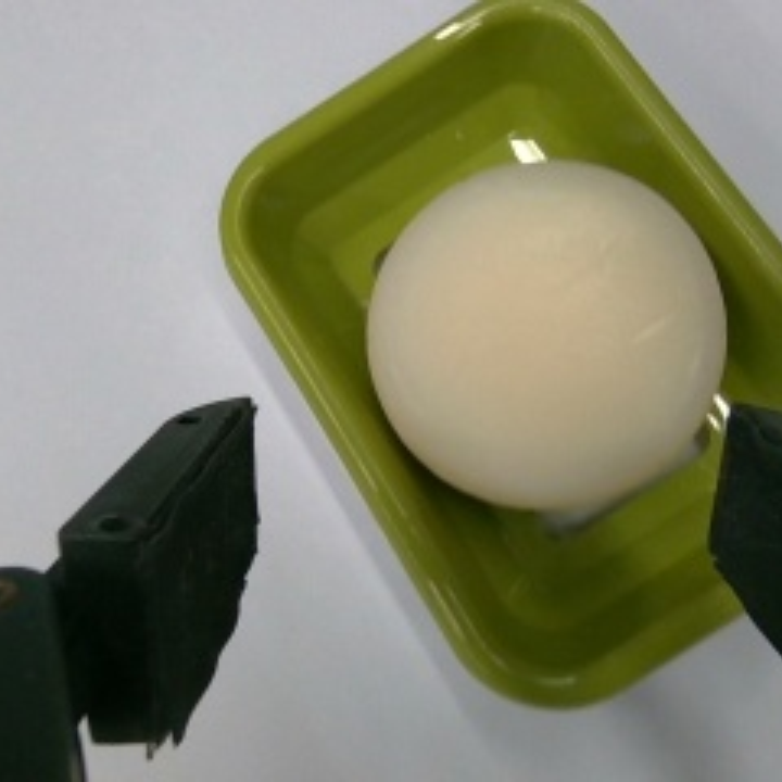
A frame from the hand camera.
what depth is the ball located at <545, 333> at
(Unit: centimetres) 12.4 centimetres from the camera.
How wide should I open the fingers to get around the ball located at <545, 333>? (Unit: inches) Around 2.6 inches across.
